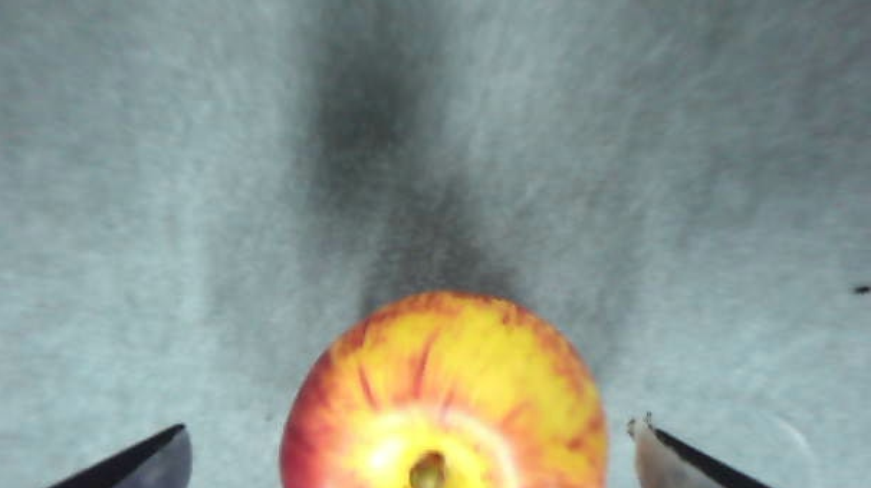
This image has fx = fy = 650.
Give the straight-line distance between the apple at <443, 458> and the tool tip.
1.0 cm

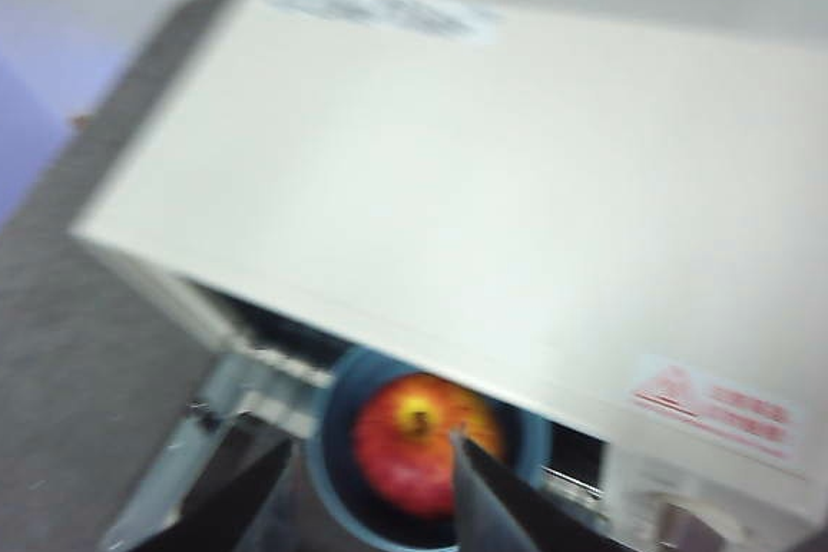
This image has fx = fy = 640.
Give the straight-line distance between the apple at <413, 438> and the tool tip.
17.4 cm

